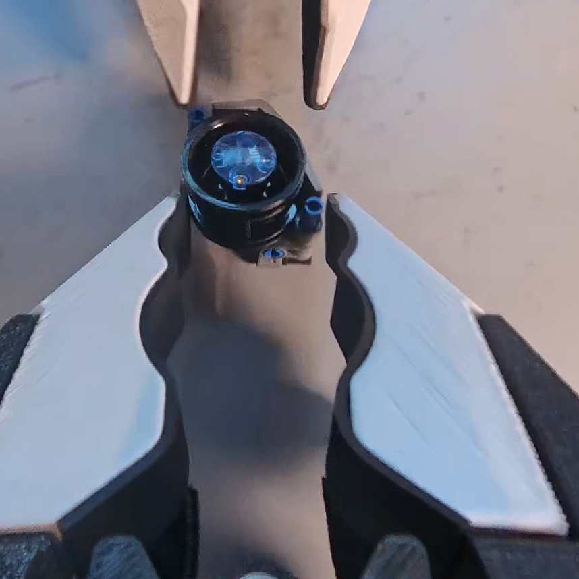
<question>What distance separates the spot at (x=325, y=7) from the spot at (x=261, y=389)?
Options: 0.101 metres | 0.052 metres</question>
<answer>0.101 metres</answer>
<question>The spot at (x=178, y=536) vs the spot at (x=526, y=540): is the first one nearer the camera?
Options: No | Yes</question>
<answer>No</answer>
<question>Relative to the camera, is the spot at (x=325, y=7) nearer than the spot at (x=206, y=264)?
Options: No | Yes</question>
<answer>Yes</answer>
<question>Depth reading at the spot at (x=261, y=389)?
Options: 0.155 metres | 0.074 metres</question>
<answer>0.155 metres</answer>
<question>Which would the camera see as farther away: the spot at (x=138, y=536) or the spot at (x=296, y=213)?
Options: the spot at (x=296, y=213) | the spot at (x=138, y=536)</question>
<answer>the spot at (x=296, y=213)</answer>
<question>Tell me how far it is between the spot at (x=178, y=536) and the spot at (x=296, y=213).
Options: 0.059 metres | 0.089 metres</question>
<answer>0.089 metres</answer>
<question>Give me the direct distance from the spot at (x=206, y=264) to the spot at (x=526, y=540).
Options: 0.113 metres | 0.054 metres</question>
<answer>0.113 metres</answer>
